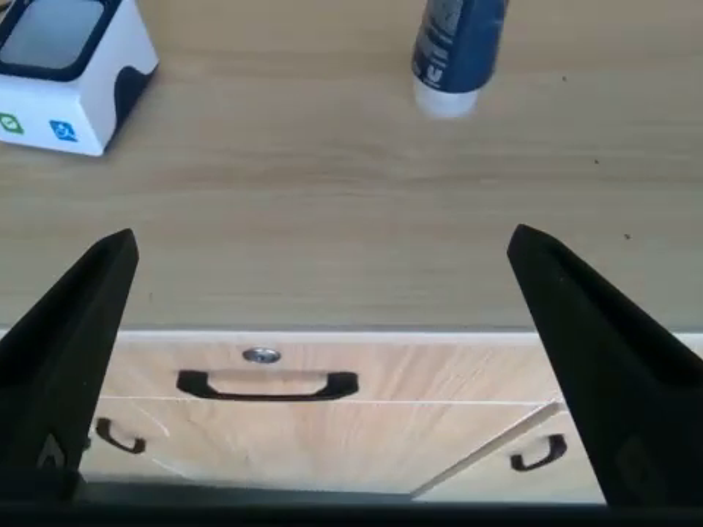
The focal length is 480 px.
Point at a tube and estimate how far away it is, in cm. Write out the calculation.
Location: (456, 53)
Opposite edges: (415, 46), (494, 63)
Span in pixels = √((494 − 415)² + (63 − 46)²) = 81 px
Actual span ≈ 5.4 cm
Depth = focal length × actual span ÷ span in pixels = 480 × 5.4 ÷ 81 = 32.0 cm
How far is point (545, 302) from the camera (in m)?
0.104
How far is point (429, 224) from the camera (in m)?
0.314
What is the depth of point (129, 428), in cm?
53.5
